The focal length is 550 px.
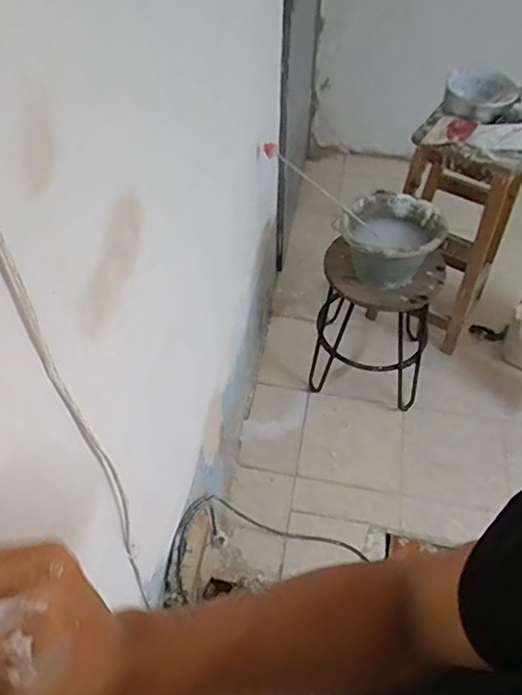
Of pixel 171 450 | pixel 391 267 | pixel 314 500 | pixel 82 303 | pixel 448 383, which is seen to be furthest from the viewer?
pixel 448 383

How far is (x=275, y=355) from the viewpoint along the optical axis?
1.677 meters

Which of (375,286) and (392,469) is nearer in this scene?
(375,286)

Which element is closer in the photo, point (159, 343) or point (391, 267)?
point (159, 343)

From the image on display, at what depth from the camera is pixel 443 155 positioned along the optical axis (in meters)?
1.297

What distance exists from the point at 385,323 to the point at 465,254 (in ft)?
1.026

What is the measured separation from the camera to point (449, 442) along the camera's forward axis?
5.175 ft

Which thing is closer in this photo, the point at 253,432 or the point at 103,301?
the point at 103,301

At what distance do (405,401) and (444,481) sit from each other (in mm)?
254

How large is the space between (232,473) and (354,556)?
14.96 inches

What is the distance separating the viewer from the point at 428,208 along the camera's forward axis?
1.283 meters

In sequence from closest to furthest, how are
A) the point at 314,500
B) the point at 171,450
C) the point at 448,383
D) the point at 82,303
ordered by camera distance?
the point at 82,303
the point at 171,450
the point at 314,500
the point at 448,383

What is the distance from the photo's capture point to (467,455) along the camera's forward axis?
5.129 feet

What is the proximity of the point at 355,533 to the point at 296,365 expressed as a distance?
1.713 feet

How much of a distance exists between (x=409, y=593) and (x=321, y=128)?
215.1cm

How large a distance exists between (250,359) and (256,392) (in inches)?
3.88

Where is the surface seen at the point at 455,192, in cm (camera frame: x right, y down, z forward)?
(56.0, -44.8, 158.2)

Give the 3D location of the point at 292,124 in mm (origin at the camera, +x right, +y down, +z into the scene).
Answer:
(127, -890, 2192)

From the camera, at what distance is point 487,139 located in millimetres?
1247

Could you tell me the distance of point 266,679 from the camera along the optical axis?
318 millimetres

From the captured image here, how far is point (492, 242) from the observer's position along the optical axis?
4.859ft

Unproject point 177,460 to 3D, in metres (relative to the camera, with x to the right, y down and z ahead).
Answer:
(-0.155, 0.210, 1.021)

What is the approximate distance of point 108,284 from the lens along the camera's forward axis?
1.835 feet
